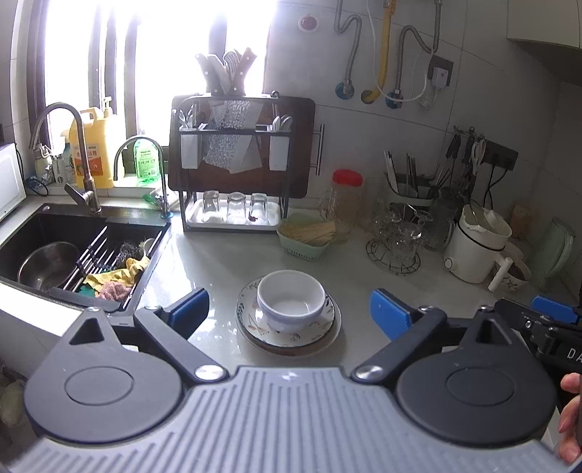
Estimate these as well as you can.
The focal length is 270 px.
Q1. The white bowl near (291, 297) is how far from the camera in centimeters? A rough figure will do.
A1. 53

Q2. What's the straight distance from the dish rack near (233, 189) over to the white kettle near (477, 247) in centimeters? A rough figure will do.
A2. 72

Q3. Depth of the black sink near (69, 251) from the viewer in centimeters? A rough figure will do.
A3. 78

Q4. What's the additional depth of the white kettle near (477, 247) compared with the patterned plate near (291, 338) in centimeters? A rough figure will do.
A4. 17

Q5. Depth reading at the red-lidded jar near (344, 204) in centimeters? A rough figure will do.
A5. 76

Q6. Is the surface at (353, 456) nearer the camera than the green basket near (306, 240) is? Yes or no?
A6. Yes.

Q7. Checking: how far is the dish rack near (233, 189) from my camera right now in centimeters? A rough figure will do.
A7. 78

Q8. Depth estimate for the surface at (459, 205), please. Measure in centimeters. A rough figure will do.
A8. 77

